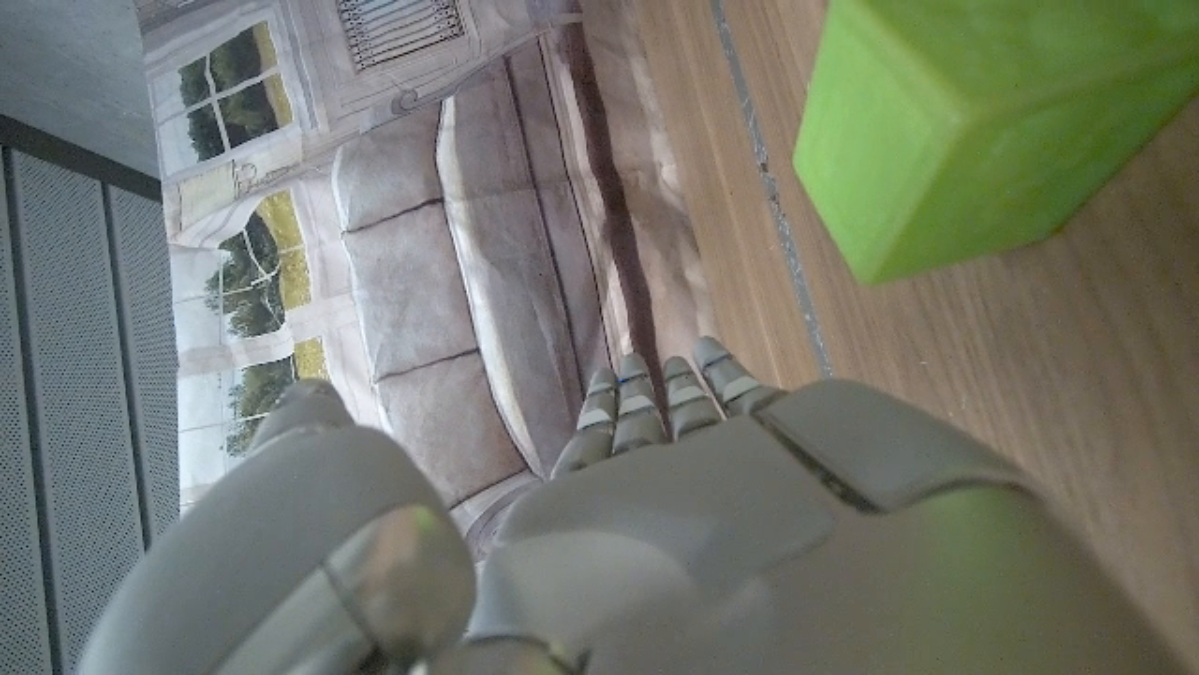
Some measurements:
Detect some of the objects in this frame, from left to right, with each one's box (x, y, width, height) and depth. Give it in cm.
1. gray perforated panel: [111, 189, 69, 345]; 128.4 cm
2. printed fabric backdrop: [135, 0, 579, 557]; 54.5 cm
3. green plastic box: [794, 0, 405, 283]; 9.1 cm

